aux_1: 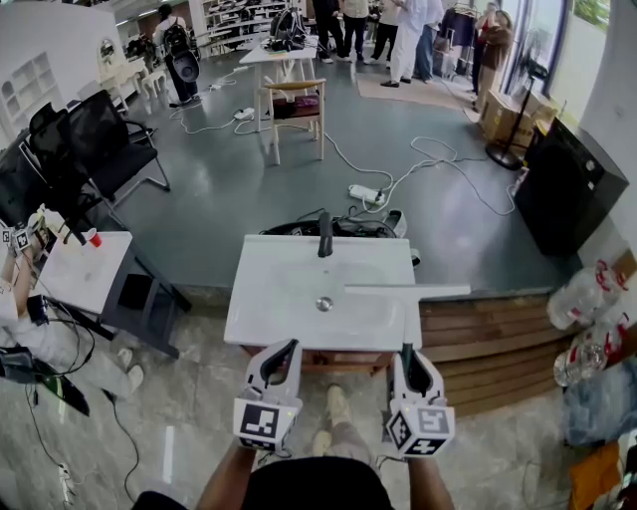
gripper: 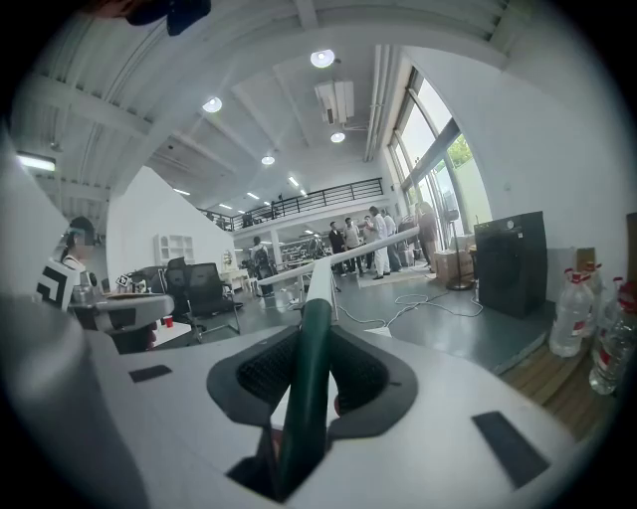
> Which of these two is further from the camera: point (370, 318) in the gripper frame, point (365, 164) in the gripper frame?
point (365, 164) in the gripper frame
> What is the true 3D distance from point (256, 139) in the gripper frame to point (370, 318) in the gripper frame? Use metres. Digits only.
7.31
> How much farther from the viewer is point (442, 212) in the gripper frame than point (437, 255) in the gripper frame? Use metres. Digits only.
0.60
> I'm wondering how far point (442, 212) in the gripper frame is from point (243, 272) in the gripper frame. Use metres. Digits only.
6.26
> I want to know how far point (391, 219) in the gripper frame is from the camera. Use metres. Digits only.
3.53
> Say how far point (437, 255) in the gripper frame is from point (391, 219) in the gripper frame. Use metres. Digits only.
1.57
